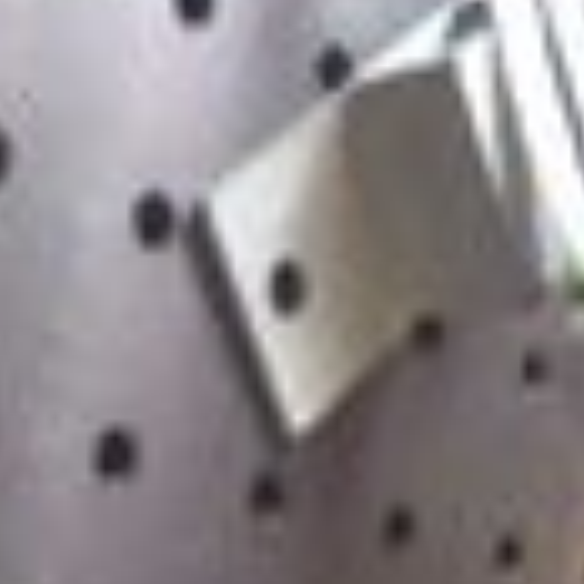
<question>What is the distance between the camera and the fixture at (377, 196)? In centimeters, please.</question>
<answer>about 16.0 centimeters</answer>
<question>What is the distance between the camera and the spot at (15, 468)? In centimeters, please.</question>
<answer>about 13.5 centimeters</answer>
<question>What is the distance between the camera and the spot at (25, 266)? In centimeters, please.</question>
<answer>about 13.6 centimeters</answer>
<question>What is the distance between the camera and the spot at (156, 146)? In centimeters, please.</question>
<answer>about 14.5 centimeters</answer>
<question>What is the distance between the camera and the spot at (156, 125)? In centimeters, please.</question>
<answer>about 14.5 centimeters</answer>
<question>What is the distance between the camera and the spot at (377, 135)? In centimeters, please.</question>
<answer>about 15.5 centimeters</answer>
